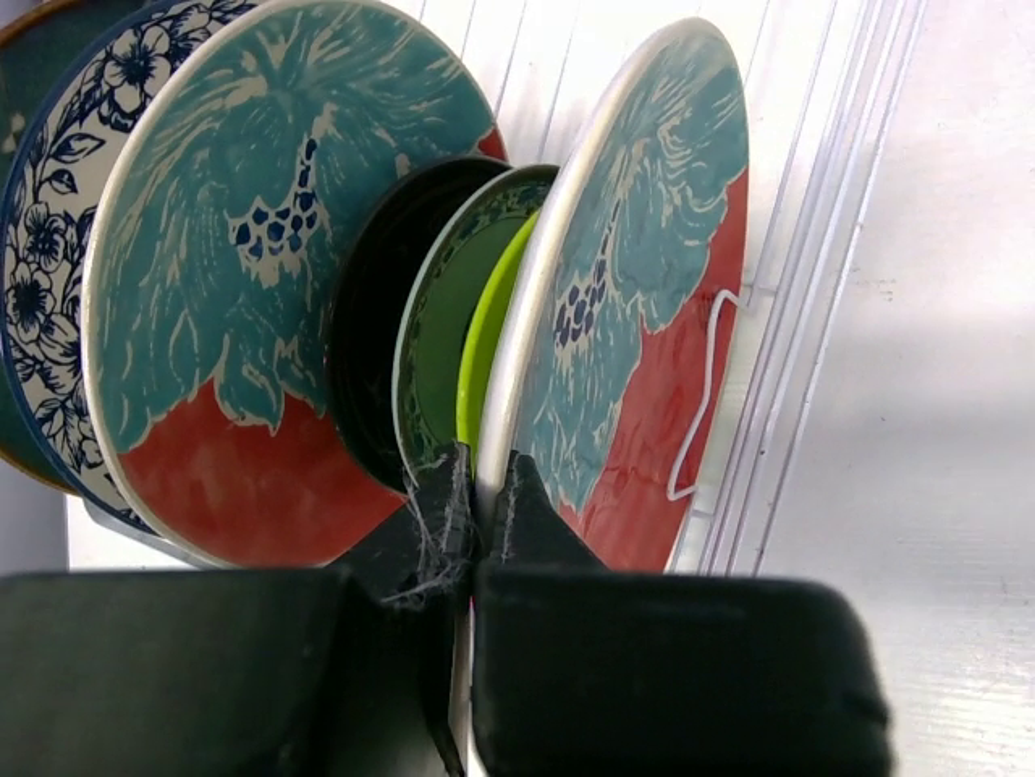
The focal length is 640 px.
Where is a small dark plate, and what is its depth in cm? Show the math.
Position in the image: (418, 206)
Opposite edges: (349, 451), (444, 160)
Apparent size = sqrt((444 - 349)^2 + (451 - 160)^2) = 306 px
Physical size: about 11.8 cm
Depth = focal length * physical size / apparent size = 640 * 11.8 / 306 = 24.7 cm
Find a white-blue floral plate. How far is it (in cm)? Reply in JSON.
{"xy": [88, 117], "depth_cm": 18.6}
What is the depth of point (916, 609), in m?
0.29
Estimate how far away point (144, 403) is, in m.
0.18
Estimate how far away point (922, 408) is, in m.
0.29
